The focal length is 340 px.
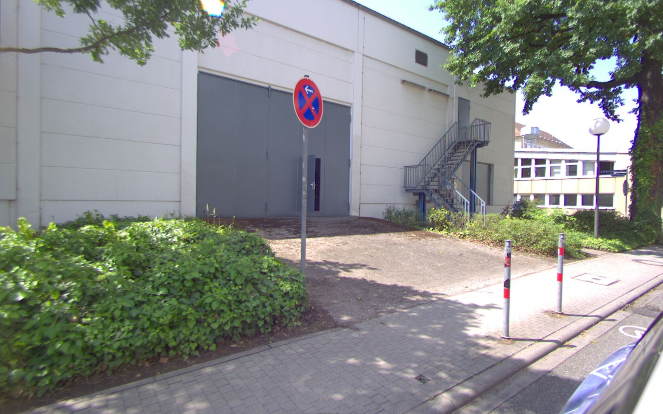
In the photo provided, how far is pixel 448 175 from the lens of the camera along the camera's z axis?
1435cm

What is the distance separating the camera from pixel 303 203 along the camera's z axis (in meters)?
12.1

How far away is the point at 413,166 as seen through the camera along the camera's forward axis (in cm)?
1470

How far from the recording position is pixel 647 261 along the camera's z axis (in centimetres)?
823

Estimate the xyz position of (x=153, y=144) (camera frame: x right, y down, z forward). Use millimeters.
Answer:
(-4686, -1515, 9238)

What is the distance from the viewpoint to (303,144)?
12058 mm

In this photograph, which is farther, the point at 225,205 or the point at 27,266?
the point at 225,205

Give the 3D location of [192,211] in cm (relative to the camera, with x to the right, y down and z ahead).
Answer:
(-384, 23, 977)

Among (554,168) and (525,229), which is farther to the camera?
(554,168)

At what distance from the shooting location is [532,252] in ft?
27.2

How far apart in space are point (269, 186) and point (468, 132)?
37.8 ft

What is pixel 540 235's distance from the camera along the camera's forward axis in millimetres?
8686

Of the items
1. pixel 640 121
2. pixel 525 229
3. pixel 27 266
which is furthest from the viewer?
pixel 640 121

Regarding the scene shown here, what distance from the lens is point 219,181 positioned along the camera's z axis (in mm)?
10329

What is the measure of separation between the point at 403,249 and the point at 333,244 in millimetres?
1598

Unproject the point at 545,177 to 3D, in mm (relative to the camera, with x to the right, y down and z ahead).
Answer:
(19740, -2227, 30974)

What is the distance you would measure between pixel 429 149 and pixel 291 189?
7.71 metres

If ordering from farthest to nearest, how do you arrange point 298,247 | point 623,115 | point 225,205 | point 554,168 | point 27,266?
point 554,168, point 623,115, point 225,205, point 298,247, point 27,266

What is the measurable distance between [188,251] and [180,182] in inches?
245

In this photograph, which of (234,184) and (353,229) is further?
(234,184)

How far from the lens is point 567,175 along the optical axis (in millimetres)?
29709

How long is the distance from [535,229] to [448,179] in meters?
6.18

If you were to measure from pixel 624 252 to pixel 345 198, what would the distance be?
858 cm
